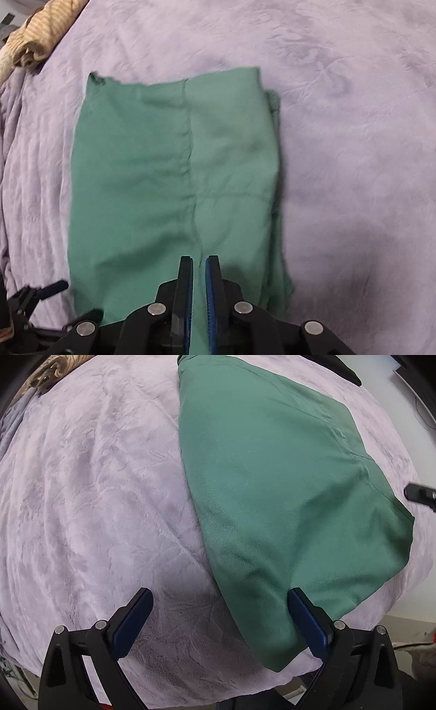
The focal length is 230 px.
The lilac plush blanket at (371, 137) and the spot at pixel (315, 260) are 0.120 meters apart.
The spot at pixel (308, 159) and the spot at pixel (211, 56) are 0.179 meters apart.
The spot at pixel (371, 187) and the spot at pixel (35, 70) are 1.013 meters apart.
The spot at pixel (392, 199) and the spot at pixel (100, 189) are 0.276 meters apart.
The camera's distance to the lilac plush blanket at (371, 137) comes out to 0.176 meters.
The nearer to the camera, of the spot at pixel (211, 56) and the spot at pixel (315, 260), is the spot at pixel (315, 260).
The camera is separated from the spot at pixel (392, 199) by 0.156 meters.
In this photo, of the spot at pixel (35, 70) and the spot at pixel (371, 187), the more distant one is the spot at pixel (35, 70).
